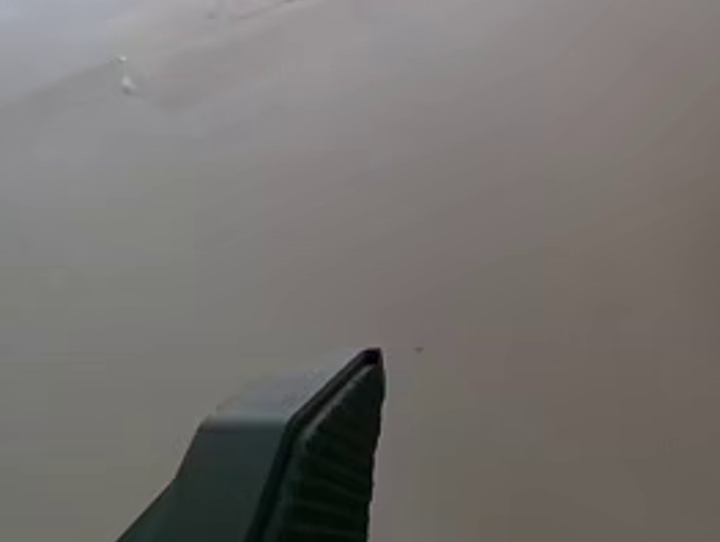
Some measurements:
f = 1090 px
Tell me how far into the scene the spot at pixel (36, 195) sits, measured from the camera.
=> approximately 0.302 m
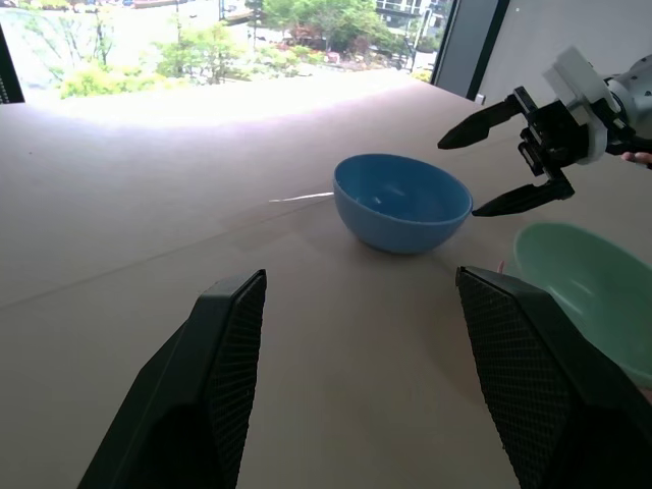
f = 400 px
Tell me how far into the scene the spot at pixel (425, 172) sits, measured from the camera.
=> approximately 0.397 m
